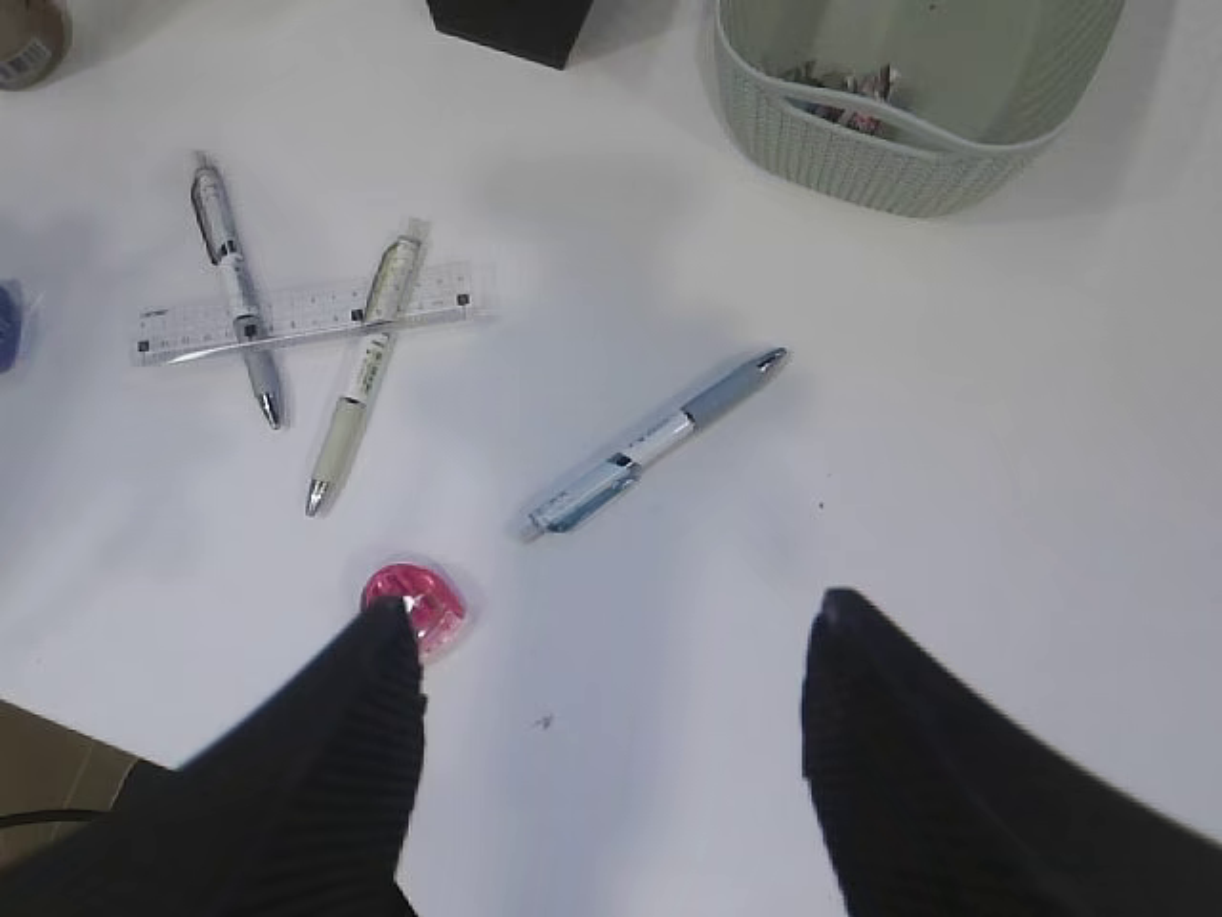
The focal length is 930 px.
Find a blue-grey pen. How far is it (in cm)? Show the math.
Location: (617, 472)
Opposite edges: (526, 539), (785, 350)
Apparent span = √((785 − 526)² + (539 − 350)²) = 321 px
True span ≈ 14.5 cm
Depth = focal length × true span / apparent span = 930 × 14.5 / 321 = 42.0 cm
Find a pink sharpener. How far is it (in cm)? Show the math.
Location: (434, 606)
Opposite edges: (379, 571), (453, 638)
Apparent span = √((453 − 379)² + (638 − 571)²) = 100 px
True span ≈ 4.3 cm
Depth = focal length × true span / apparent span = 930 × 4.3 / 100 = 40.0 cm
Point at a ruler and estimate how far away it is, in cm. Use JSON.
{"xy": [316, 314], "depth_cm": 44.4}
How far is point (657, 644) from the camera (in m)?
0.41
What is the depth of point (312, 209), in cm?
46.5
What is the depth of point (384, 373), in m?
0.44
